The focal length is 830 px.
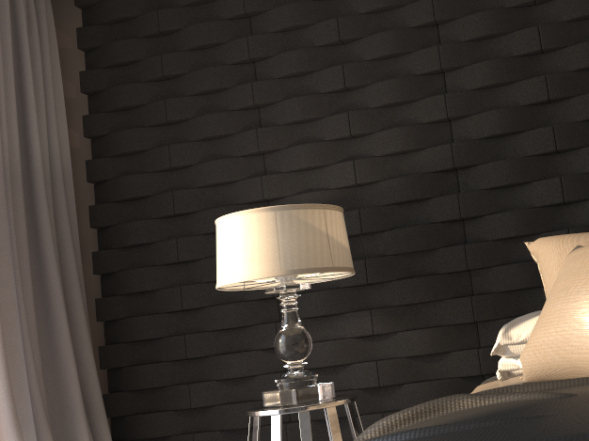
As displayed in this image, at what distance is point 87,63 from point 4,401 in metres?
1.58

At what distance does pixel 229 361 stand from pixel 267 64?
1231 mm

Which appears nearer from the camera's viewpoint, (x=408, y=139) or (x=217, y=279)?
(x=217, y=279)

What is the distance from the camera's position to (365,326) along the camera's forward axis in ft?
10.6

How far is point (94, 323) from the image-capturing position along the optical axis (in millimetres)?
3785

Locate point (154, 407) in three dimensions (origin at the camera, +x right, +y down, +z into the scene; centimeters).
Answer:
(-56, 77, 357)

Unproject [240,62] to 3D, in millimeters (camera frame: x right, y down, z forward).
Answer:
(-220, -664, 3571)

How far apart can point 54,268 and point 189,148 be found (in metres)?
0.71

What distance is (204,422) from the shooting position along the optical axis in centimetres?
348

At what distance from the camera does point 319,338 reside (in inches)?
131

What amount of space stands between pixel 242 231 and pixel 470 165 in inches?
38.5

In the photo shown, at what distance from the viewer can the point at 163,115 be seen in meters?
3.66

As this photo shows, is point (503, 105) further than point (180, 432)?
No

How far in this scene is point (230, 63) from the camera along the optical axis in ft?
11.7

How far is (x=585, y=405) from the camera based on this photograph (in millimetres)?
1332

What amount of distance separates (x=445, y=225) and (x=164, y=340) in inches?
50.0

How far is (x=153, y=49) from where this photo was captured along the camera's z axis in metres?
3.75

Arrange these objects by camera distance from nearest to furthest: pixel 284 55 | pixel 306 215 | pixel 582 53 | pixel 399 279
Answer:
pixel 306 215 → pixel 582 53 → pixel 399 279 → pixel 284 55

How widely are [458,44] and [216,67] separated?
3.39 feet

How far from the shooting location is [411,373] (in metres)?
3.15

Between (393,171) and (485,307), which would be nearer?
(485,307)

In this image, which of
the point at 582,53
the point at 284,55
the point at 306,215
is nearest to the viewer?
the point at 306,215

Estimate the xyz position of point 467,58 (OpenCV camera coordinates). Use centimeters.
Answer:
(67, -64, 319)
